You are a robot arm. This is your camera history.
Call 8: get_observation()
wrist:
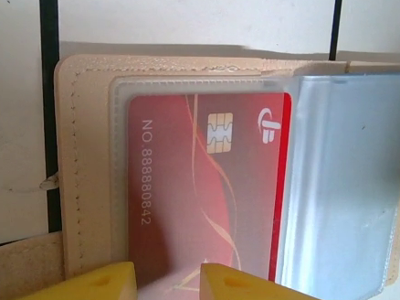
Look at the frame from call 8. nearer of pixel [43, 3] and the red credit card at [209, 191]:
Pixel [43, 3]
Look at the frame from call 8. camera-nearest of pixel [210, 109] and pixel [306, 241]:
Pixel [210, 109]
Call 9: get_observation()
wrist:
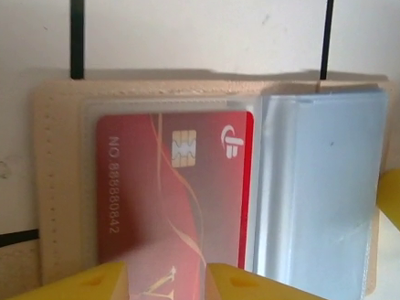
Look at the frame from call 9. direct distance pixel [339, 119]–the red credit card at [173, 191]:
77 mm
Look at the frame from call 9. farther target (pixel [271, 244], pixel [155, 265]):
Pixel [271, 244]
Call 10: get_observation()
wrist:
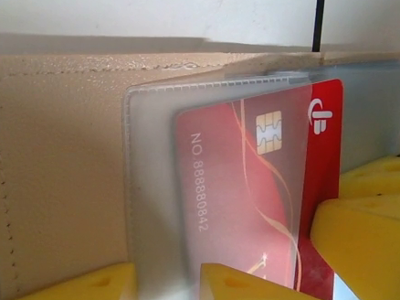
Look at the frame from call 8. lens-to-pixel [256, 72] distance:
108 mm
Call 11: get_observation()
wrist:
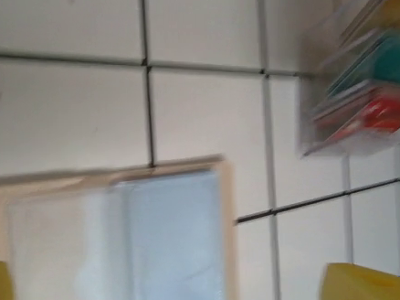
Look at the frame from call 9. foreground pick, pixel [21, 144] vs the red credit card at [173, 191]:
Pixel [21, 144]
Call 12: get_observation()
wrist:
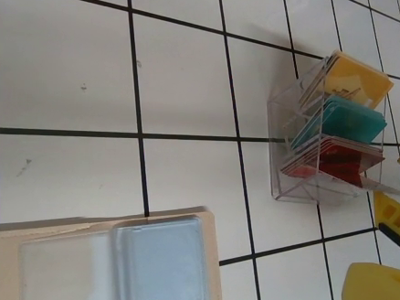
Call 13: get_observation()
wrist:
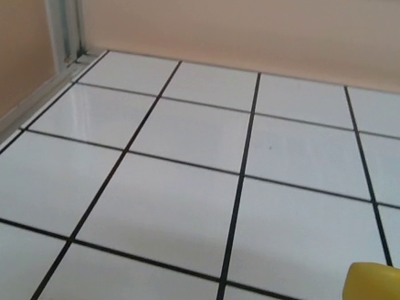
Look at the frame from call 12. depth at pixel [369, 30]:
525 mm
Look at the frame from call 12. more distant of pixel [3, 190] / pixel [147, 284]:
Pixel [147, 284]
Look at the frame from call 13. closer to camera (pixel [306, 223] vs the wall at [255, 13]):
Pixel [306, 223]
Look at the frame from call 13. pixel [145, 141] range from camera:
321 mm
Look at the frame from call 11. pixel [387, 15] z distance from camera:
253 mm
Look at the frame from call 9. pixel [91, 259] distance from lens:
97 mm
